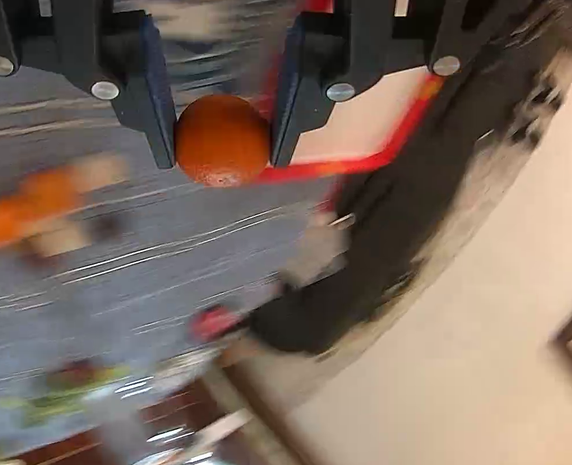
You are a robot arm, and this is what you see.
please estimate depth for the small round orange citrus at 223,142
approximately 10.1 cm

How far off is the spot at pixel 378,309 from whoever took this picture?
approximately 146.7 cm

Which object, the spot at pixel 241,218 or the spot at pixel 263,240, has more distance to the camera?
the spot at pixel 263,240

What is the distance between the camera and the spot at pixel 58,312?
approximately 26.9 cm

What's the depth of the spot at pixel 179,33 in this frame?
approximately 18.3 cm

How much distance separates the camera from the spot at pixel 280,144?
approximately 10.4 cm

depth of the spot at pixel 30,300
approximately 23.2 cm

